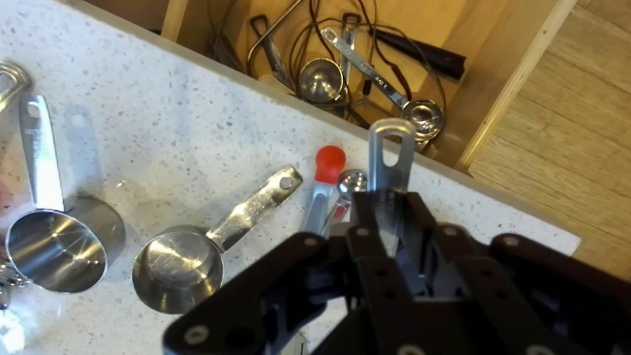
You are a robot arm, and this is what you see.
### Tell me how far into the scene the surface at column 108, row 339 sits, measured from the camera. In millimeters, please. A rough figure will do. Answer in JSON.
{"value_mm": 307}

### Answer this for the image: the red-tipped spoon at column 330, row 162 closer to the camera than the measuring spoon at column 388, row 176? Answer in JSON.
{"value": false}

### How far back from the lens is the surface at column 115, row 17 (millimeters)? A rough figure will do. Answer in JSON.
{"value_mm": 223}

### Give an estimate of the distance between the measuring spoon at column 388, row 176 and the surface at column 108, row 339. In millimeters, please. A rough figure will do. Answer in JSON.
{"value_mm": 286}

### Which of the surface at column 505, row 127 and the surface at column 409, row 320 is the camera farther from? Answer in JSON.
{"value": "surface at column 505, row 127"}

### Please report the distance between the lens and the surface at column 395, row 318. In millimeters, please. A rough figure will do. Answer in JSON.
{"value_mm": 79}

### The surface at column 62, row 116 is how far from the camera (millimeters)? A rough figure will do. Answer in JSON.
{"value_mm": 234}

